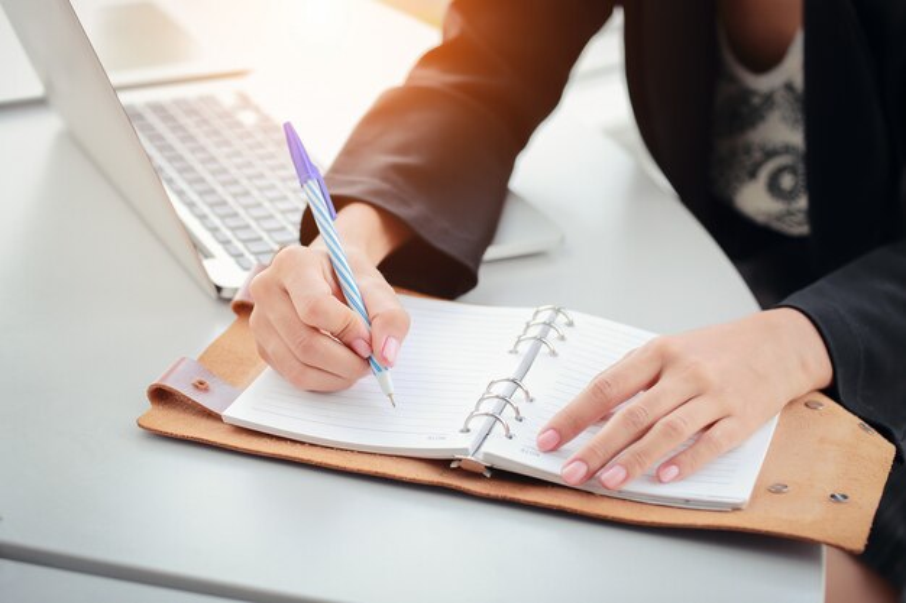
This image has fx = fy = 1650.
how far apart the lined paper page @ (417, 378) and the notebook @ (488, 401)
I need it in centimeters.
Answer: I get 4.5 centimeters.
how long is the thing, the brown leather notebook cover
I need it in centimeters.
Answer: Somewhere around 33.3 centimeters.
How much does the pen clip measure along its longest side in centimeters?
Answer: It measures roughly 5.3 centimeters.
So which is larger, the notebook or else the pen?
Answer: The notebook is physically larger.
